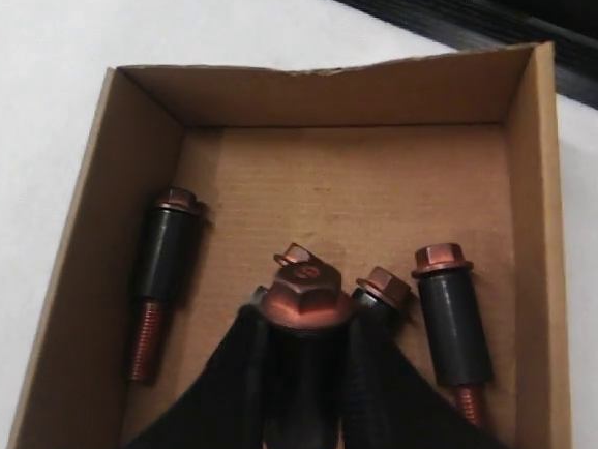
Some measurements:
Along the viewing direction, how far away is the sleeved bolt located at (303,377) in millimeters? No need to be exact.
104

Would you say point (484,43) or point (476,313) is farther from the camera?
point (484,43)

Quick check: how far is the brown cardboard box located at (320,93) from the sleeved bolt located at (303,377) in millimeters? No need to be exact.
111

